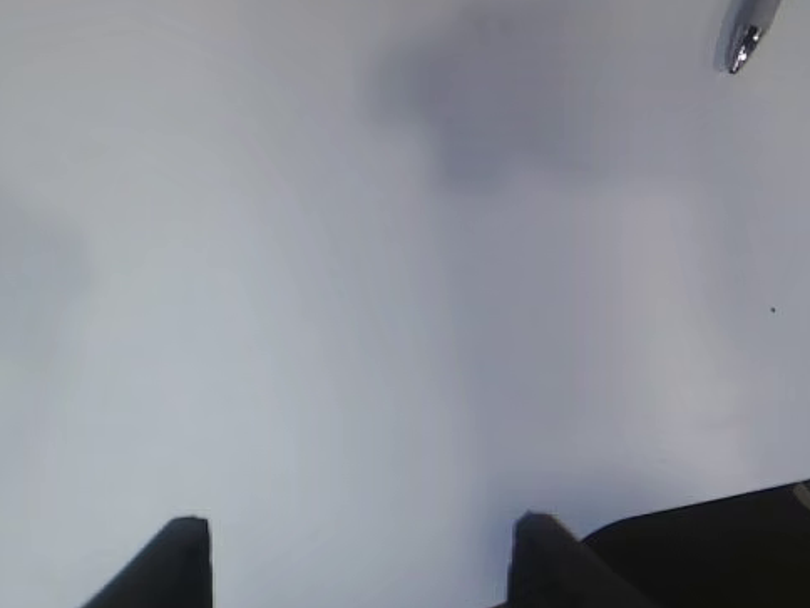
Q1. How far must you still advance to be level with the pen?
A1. 0.227 metres

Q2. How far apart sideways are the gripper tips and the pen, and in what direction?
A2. 0.147 metres to the right

